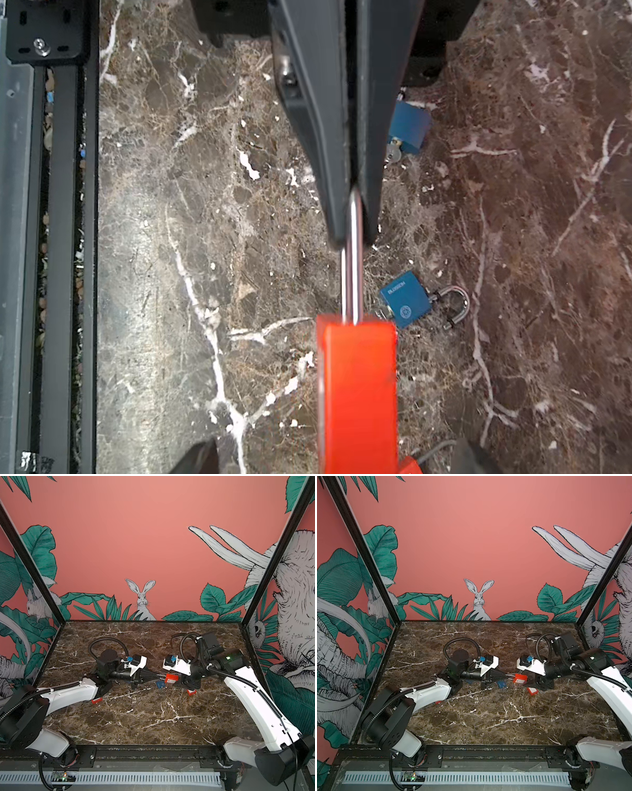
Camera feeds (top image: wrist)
Prompt: What's farther from the viewpoint: the red block-bodied padlock @ column 358, row 404 or the small blue padlock @ column 405, row 297?
Response: small blue padlock

Prompt: the spot at column 590, row 276 vs the steel shackle @ column 352, row 278, which is further away
Response: spot at column 590, row 276

Prompt: Compute the norm of the vector from the steel shackle @ column 352, row 278 to the spot at column 48, row 192. Report lengths in meters.
Response: 0.367

Prompt: How far away does the spot at column 499, row 259 sit from the point where this was shot, in meters?
Response: 0.372

Prompt: how far away is the spot at column 418, row 211 from the camera in this shot
Report lengths in meters.
Response: 0.379

